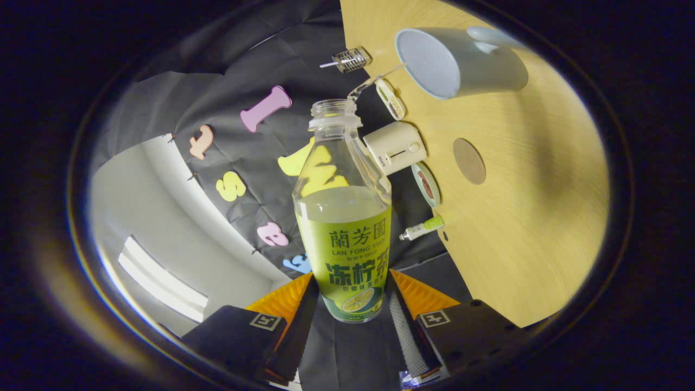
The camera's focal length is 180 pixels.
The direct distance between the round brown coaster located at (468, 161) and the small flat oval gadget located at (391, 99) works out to 316 millimeters.
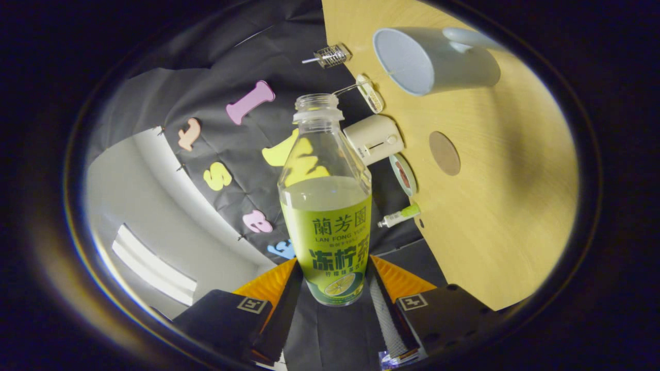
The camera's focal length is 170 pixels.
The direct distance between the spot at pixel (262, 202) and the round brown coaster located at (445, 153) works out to 1038 millimeters.
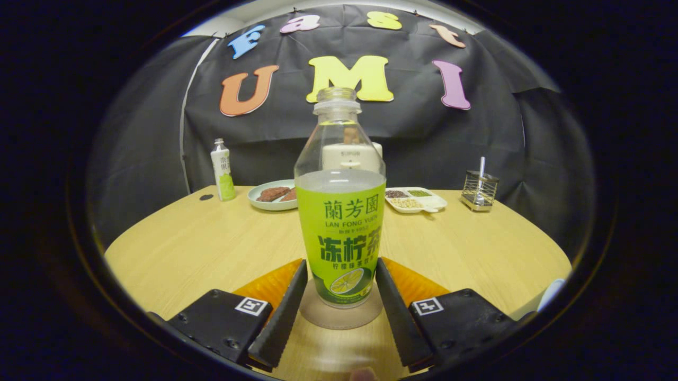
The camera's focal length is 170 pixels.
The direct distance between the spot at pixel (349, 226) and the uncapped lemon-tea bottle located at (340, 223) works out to 6 millimeters.
